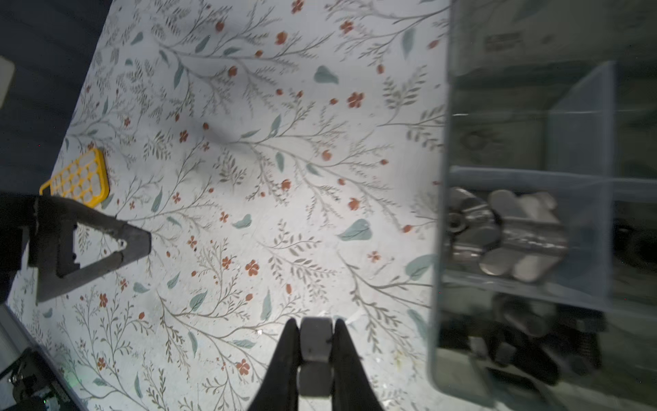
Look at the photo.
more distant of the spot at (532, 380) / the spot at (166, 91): spot at (166, 91)
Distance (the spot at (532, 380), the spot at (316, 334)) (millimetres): 173
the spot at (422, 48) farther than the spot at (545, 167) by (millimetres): 44
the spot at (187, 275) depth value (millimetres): 284
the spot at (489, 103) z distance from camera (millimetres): 187
